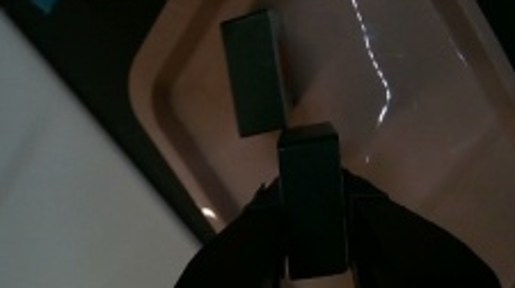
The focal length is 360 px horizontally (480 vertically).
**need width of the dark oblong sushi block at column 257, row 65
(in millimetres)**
20 mm

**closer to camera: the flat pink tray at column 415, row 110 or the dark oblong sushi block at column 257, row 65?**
the dark oblong sushi block

